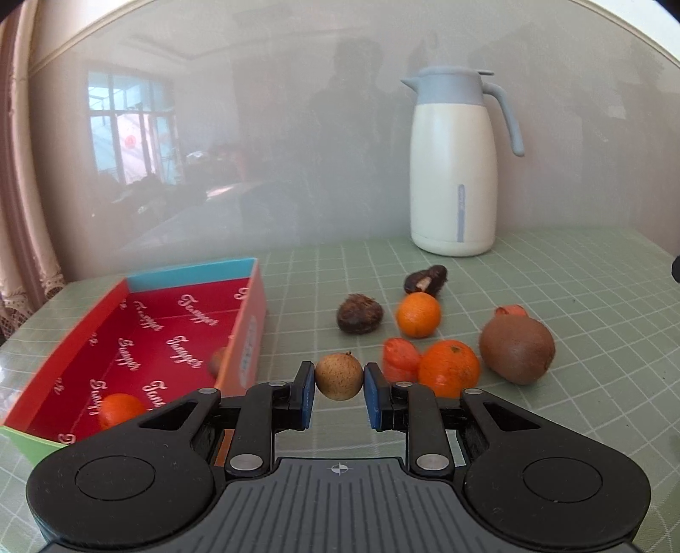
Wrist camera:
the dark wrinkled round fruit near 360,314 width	4 centimeters.
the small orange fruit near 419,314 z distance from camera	24 centimeters.
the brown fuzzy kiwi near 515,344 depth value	18 centimeters.
